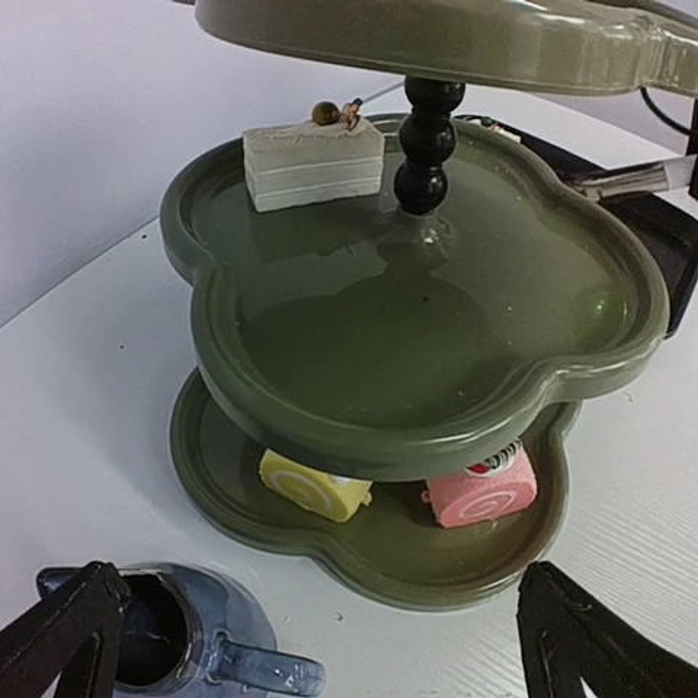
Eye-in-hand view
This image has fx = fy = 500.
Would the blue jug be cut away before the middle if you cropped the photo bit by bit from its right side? no
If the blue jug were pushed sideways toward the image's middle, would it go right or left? right
